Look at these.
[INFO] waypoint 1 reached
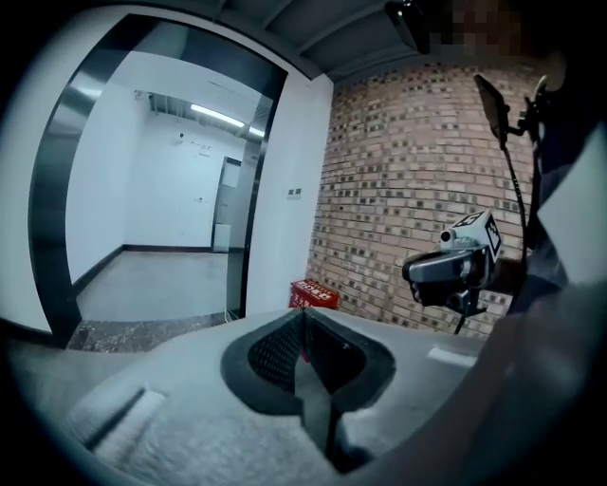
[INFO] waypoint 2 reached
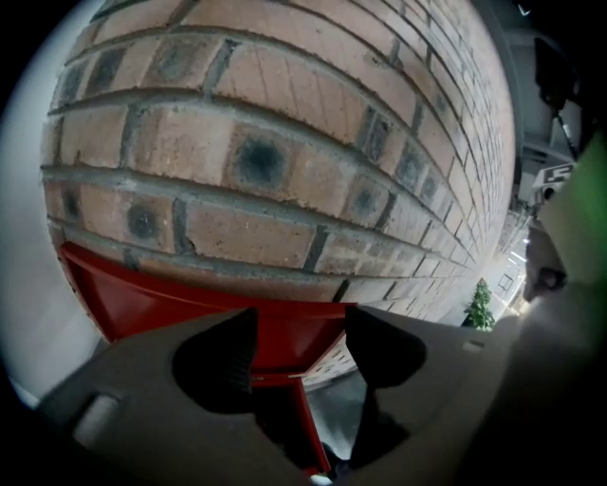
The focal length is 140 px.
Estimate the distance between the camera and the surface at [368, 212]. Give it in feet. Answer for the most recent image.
0.5ft
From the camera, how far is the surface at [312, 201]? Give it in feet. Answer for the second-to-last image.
4.1ft
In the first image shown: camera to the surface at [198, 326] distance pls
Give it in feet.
3.5ft
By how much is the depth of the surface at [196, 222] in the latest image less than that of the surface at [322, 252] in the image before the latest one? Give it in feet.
3.7ft
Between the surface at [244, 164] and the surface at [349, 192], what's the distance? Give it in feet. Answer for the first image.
3.3ft
